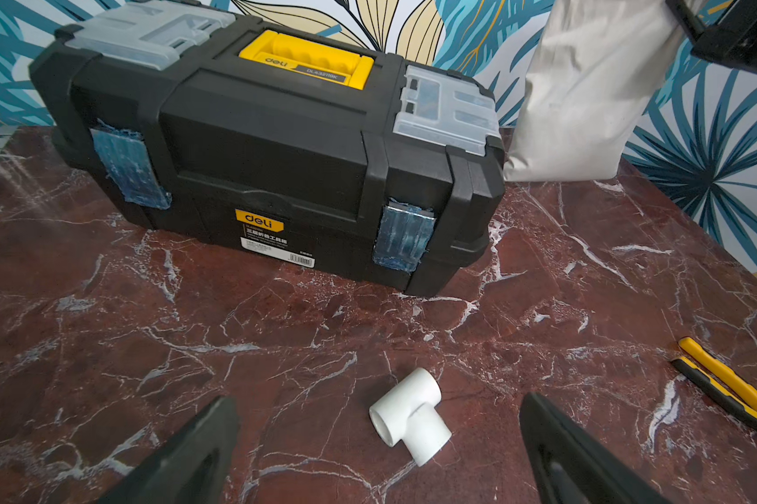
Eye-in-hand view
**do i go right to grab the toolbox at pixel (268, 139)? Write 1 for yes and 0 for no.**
0

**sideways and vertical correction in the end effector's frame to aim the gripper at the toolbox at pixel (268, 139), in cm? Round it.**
left by 9 centimeters; up by 5 centimeters

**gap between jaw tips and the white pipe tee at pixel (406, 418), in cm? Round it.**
19 centimeters

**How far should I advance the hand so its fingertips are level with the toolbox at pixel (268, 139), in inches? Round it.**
7 inches

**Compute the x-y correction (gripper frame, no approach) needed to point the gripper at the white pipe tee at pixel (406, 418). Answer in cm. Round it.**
right by 2 centimeters; down by 16 centimeters

